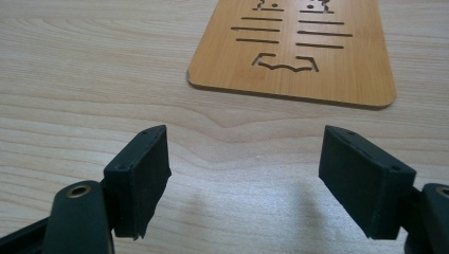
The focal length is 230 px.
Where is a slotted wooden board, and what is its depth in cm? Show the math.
Location: (300, 49)
Edges: (195, 53), (387, 53)
Apparent size = 387 - 195 = 192 px
Real size ≈ 14.2 cm
Distance from the camera = focal length * real size / apparent size = 230 * 14.2 / 192 = 17.0 cm
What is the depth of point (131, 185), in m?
0.065
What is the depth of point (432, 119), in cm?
13.7
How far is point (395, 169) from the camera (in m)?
0.064
